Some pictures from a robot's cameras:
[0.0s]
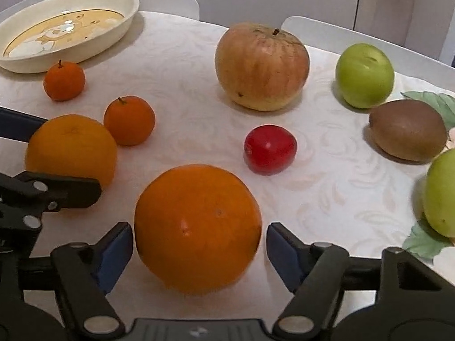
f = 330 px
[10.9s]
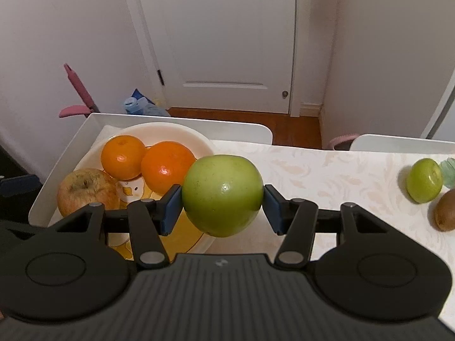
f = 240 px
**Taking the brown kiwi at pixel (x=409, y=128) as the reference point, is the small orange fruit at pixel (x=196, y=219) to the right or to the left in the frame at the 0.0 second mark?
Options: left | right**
left

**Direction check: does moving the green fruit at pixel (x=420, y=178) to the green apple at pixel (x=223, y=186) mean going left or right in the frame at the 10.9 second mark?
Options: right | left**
left

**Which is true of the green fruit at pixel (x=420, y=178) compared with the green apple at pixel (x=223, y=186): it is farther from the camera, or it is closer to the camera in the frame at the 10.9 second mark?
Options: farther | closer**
farther

